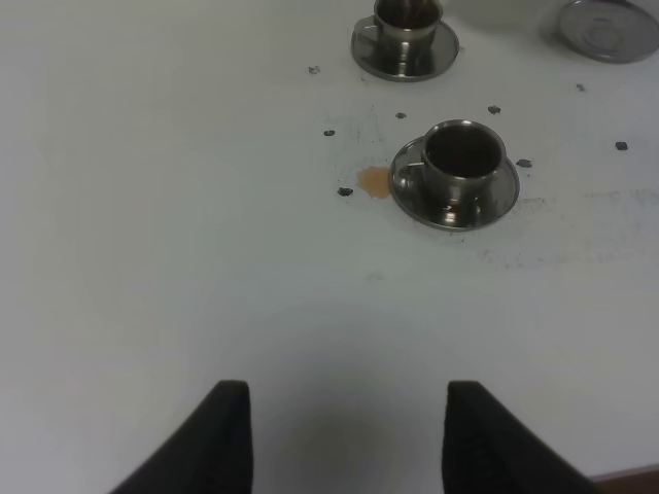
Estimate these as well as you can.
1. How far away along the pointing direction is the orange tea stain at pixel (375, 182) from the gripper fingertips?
34.1 centimetres
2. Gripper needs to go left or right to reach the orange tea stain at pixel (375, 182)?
right
